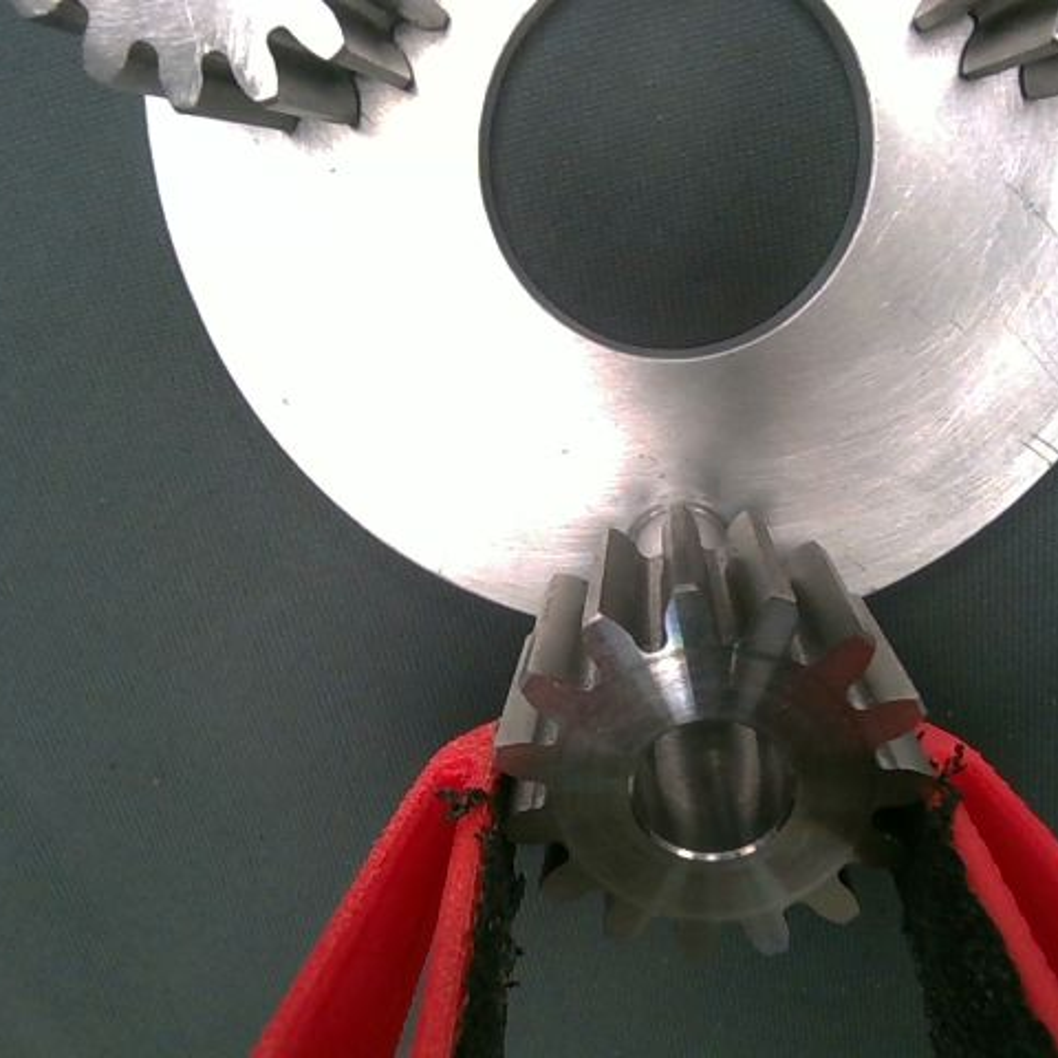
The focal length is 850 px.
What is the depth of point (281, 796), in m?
0.15
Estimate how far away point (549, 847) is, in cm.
8.7
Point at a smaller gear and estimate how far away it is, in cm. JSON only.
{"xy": [710, 717], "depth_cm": 7.7}
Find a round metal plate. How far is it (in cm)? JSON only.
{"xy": [882, 424], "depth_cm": 12.0}
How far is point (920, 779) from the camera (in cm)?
7.8
